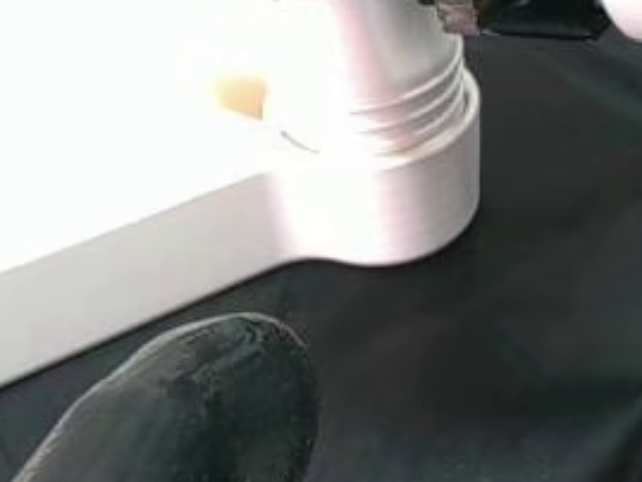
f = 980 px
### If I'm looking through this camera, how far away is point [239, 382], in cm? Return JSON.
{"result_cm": 8.7}

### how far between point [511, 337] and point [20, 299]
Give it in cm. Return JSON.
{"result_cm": 10.6}

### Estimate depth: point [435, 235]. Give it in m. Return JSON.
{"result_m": 0.239}

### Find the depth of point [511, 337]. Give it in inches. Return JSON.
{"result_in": 8.5}

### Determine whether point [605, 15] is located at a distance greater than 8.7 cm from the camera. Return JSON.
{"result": true}

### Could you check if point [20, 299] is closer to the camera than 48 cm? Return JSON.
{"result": true}

